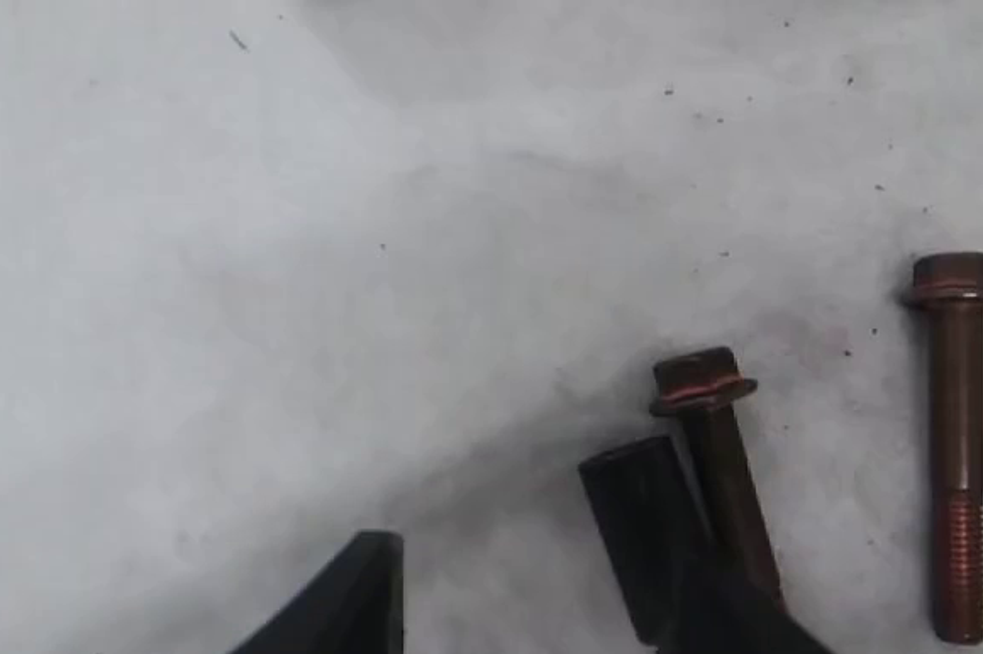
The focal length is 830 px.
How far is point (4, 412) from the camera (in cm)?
14.6
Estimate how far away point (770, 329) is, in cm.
16.8
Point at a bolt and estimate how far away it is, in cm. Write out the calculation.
Location: (955, 287)
Endpoints: (932, 610), (964, 253)
Apparent span = sqrt((964 - 932)^2 + (610 - 253)^2) = 358 px
Real span: about 7.0 cm
Distance from the camera = focal length * real span / apparent span = 830 * 7.0 / 358 = 16.2 cm
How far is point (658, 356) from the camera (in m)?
0.164
